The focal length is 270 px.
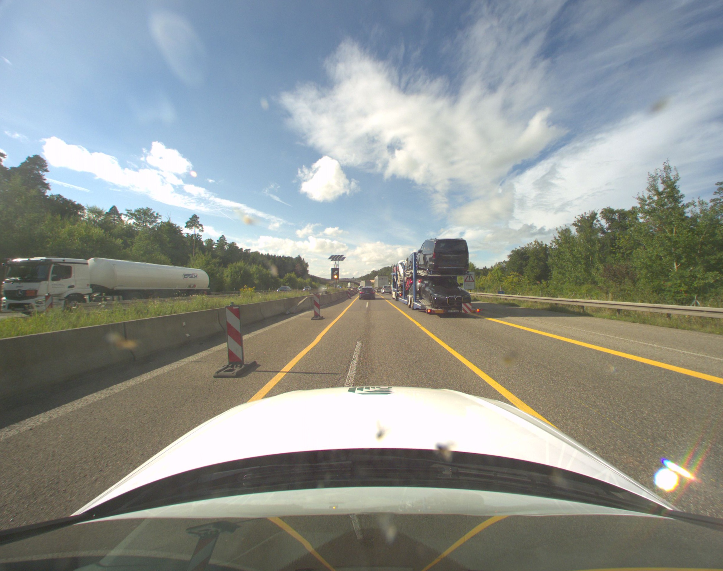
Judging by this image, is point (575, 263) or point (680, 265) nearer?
point (680, 265)

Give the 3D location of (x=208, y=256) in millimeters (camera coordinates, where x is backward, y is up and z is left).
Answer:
(-45514, 4532, 26606)

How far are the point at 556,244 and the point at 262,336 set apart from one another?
3740 cm

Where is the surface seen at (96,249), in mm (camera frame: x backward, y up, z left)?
(-24901, 3125, 24815)

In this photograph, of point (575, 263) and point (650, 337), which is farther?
point (575, 263)

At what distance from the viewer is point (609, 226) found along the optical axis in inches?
2785

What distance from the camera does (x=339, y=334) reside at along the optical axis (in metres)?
8.64

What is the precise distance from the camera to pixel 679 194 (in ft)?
63.0

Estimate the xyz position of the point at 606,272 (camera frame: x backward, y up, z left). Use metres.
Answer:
(-21.31, 0.90, -18.88)

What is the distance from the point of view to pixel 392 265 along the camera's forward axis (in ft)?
104

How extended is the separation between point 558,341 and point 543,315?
263 inches

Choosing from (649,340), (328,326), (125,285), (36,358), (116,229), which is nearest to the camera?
(36,358)

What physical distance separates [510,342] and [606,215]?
88244 millimetres

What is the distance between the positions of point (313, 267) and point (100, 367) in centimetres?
828

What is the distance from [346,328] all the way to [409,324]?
2460 millimetres

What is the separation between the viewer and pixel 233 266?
5792 cm

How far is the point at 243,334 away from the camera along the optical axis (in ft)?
16.3

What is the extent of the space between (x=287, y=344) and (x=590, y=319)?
12.2 m

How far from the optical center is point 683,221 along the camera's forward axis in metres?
19.0

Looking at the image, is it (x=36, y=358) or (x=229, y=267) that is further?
(x=229, y=267)

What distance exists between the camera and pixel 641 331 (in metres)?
8.43

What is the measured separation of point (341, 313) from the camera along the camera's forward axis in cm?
1511

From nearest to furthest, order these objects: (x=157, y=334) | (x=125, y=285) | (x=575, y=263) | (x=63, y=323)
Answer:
(x=63, y=323)
(x=157, y=334)
(x=125, y=285)
(x=575, y=263)
